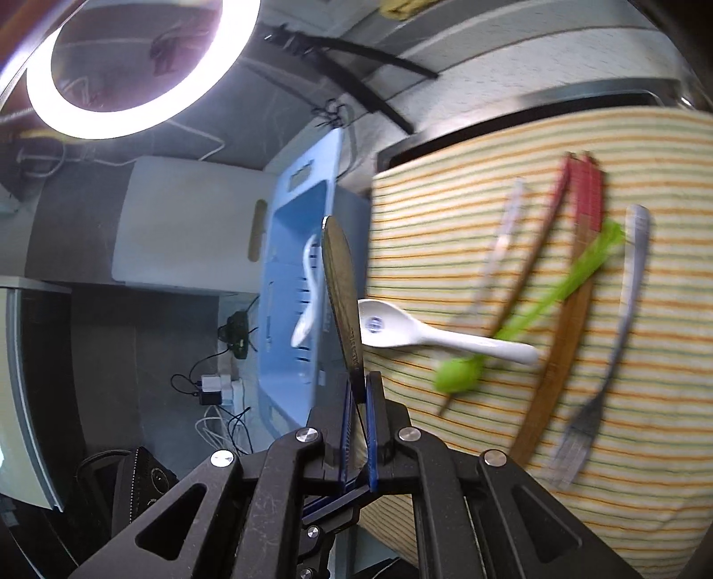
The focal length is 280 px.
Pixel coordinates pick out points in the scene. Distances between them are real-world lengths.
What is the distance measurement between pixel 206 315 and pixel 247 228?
357 mm

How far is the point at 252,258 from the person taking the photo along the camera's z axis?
0.557 m

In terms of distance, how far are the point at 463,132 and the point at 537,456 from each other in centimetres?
29.5

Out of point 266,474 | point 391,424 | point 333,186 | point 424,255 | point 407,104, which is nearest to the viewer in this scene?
point 266,474

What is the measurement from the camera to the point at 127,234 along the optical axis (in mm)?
395

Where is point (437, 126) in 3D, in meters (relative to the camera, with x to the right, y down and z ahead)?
(0.089, -0.206, 0.251)

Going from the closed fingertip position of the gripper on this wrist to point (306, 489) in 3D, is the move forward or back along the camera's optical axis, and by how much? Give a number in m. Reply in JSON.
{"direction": "back", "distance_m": 0.061}

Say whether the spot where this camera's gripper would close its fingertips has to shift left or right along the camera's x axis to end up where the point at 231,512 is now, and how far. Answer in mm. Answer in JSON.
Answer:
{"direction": "left", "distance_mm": 36}

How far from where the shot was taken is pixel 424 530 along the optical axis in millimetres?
47

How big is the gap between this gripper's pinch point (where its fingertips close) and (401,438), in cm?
5.1

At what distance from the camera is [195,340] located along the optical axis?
72.3 cm

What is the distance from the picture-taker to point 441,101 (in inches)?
9.73

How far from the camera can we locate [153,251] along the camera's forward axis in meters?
0.434

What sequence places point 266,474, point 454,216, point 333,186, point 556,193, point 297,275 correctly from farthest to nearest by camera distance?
point 297,275, point 333,186, point 454,216, point 556,193, point 266,474

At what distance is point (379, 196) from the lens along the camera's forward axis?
0.855 feet

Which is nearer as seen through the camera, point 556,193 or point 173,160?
point 556,193

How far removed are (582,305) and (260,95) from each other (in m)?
0.474

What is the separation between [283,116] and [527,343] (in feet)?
1.565

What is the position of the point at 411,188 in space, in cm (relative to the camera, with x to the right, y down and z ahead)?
(4.9, -11.1, 23.4)

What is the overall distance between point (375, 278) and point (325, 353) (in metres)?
0.087

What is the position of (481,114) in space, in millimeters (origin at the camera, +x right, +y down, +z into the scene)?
(125, -197, 206)

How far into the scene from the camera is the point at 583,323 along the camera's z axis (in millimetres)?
124

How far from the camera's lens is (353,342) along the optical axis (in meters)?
0.105

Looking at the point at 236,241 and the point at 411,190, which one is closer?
the point at 411,190

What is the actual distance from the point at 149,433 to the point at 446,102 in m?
1.037

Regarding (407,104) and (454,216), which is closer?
(454,216)

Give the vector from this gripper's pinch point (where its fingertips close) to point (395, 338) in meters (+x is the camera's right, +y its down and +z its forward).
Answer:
(0.031, -0.011, 0.102)
